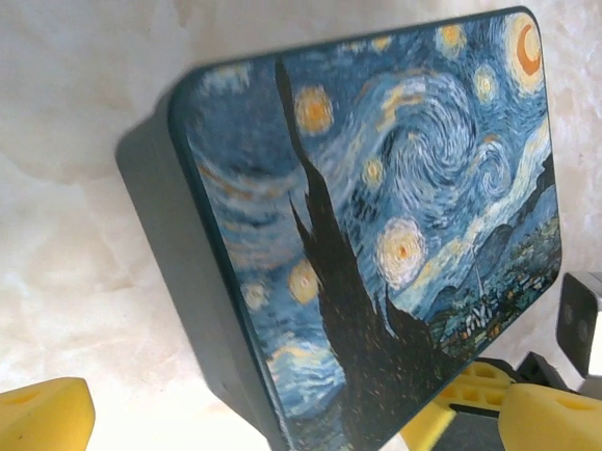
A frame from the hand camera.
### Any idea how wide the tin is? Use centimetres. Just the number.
12.7

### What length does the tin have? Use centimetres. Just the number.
18.2

